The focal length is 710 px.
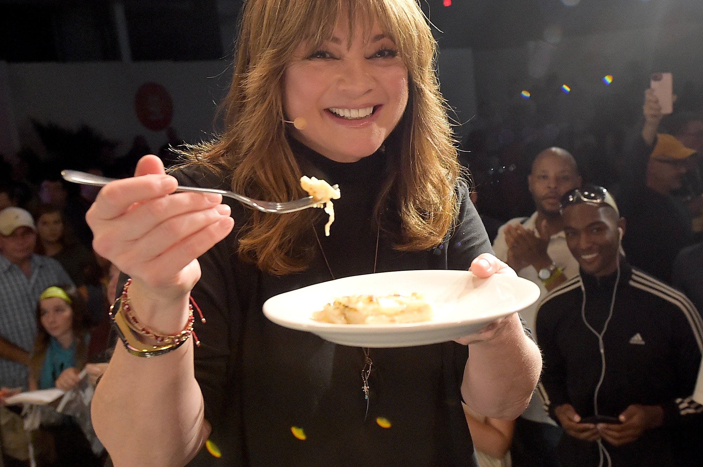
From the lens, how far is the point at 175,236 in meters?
0.79

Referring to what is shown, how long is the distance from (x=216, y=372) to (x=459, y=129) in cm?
197

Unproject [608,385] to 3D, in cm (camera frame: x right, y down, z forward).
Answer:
(93, 55, 250)

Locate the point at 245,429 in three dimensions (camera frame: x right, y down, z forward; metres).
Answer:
(-0.16, 0.30, 1.08)

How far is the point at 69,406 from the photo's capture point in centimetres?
357

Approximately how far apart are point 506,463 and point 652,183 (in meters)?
1.19

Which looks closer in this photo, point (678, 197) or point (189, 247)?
point (189, 247)

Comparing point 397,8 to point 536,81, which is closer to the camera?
point 397,8

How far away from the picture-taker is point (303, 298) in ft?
3.15

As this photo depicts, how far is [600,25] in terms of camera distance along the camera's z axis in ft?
8.20

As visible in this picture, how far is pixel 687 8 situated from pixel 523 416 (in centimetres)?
159

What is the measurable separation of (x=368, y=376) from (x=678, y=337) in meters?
1.67

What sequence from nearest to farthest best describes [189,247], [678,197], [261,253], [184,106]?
[189,247] → [261,253] → [678,197] → [184,106]

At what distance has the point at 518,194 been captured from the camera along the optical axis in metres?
2.70

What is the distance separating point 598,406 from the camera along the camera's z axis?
99.2 inches

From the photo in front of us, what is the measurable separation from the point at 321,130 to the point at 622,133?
5.60ft

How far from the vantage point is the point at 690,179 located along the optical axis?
91.8 inches

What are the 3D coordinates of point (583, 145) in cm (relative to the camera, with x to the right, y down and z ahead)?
(85, -32, 256)

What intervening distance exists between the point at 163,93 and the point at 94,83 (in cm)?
48

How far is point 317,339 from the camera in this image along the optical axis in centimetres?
107

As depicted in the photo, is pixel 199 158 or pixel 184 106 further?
pixel 184 106

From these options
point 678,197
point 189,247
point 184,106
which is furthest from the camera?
point 184,106

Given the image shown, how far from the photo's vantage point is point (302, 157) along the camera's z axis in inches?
45.9
